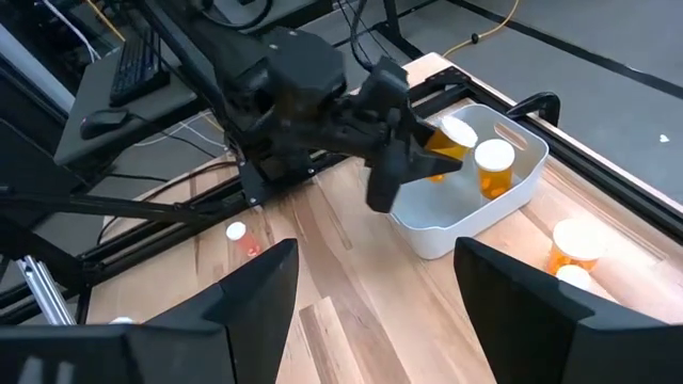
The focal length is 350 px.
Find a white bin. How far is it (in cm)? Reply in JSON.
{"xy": [442, 211], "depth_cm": 47.4}
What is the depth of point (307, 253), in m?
0.491
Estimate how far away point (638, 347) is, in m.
0.046
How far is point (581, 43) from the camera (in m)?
1.996
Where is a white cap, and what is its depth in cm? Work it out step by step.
Position in the image: (494, 153)
Edges: (475, 155), (514, 155)
Apparent span = 514 − 475 = 39 px
Physical span ≈ 4.5 cm
Distance from the camera = focal length × physical span ÷ apparent span = 350 × 4.5 ÷ 39 = 40.4 cm
